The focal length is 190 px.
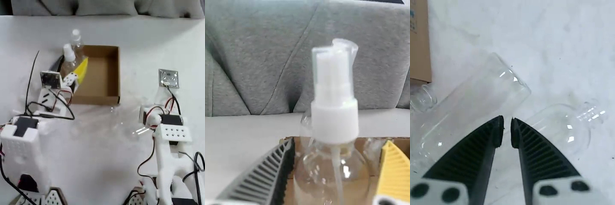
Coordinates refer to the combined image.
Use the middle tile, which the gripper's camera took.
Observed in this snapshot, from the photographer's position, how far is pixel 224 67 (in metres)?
0.37

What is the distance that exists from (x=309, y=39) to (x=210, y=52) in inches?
7.07

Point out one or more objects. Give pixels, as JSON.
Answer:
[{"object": "capped bottle", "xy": [329, 179]}]

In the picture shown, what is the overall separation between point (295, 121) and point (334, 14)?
0.22 metres

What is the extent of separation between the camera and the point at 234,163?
29.7cm

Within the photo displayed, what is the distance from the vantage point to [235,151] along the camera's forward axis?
0.32 metres

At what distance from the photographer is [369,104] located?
1.506ft

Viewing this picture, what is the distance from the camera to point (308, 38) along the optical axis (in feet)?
1.15

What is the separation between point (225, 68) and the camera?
37.0 cm

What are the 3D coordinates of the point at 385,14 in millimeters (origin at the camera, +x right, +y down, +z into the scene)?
(130, -148, 323)

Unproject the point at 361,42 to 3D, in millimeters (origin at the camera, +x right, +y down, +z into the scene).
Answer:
(99, -110, 357)

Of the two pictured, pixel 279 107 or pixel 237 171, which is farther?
pixel 279 107

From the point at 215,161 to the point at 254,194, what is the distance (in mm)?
259

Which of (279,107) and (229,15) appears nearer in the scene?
(229,15)

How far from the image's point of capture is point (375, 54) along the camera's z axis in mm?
376

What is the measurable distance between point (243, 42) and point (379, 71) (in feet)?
0.90

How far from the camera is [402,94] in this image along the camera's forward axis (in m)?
0.45
